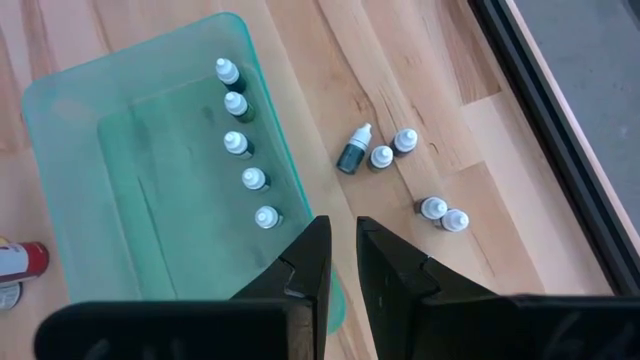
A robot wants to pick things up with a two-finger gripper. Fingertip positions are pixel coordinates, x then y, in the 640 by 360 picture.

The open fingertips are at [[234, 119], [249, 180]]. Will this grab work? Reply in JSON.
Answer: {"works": false, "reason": "blocked"}

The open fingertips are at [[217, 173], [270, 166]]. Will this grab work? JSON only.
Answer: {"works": false, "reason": "slips"}

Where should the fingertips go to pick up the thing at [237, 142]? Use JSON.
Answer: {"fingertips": [[229, 165], [257, 132]]}

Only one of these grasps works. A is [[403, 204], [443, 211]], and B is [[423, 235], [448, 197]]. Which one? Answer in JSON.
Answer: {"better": "B", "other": "finger_hits_object"}

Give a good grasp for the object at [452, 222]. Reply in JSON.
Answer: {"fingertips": [[423, 234], [446, 196]]}

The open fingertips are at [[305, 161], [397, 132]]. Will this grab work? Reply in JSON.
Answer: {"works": false, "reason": "blocked"}

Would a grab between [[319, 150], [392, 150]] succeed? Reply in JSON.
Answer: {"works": false, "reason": "blocked"}

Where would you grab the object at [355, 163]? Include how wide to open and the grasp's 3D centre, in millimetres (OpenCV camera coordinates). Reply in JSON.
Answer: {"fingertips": [[331, 191], [380, 110]], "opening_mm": 88, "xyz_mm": [35, -25, 298]}

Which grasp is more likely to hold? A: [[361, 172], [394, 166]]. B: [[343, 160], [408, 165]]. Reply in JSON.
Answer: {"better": "A", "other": "blocked"}

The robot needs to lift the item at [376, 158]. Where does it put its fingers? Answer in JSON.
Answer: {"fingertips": [[359, 150], [394, 176]]}

